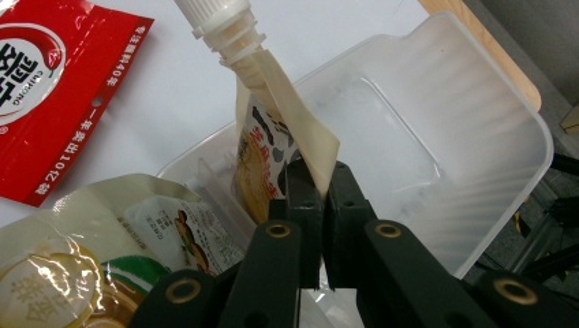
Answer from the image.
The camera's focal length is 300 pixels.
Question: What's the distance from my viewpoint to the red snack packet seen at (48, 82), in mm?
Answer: It's roughly 209mm from the lens.

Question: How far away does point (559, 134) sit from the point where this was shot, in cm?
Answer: Depth: 118.8cm.

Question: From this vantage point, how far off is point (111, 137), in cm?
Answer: The depth is 21.4cm.

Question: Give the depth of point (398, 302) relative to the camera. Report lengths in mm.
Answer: 52mm.

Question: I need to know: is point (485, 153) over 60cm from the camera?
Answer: no

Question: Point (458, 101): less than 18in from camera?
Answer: yes

